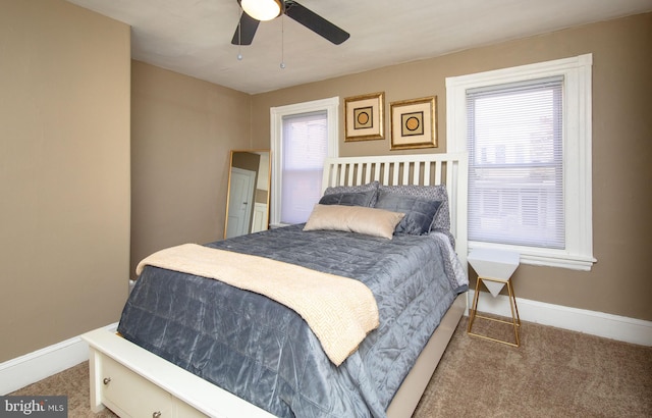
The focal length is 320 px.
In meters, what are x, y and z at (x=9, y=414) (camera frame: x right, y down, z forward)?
(-1.62, 1.05, 1.65)

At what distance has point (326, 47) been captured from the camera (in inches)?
114

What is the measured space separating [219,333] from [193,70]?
314 centimetres

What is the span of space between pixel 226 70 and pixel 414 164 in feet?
7.43

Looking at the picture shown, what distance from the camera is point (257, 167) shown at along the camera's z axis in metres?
4.31

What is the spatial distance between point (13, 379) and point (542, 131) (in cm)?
418

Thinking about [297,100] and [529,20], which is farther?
[297,100]

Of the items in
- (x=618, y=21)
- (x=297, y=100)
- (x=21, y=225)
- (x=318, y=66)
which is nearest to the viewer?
(x=21, y=225)

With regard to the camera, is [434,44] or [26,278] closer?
[26,278]

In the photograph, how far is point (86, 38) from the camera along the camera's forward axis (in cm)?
228

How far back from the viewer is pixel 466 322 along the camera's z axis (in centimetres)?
284

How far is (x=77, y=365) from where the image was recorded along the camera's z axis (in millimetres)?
2242

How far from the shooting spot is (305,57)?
3.13 meters

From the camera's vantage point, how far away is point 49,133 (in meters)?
2.12

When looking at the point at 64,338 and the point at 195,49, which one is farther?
the point at 195,49

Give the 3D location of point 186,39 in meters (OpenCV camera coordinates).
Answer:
(-1.18, -1.44, 2.73)

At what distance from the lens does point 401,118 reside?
3.33m

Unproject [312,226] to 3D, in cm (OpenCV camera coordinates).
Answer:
(-12, 16, 284)

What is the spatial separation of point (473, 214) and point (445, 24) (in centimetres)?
164

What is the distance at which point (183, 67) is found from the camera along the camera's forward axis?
344 centimetres

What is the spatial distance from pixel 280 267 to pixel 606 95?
2783 mm

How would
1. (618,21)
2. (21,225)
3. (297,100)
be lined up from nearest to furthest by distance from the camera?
(21,225), (618,21), (297,100)

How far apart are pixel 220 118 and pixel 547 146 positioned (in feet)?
11.6
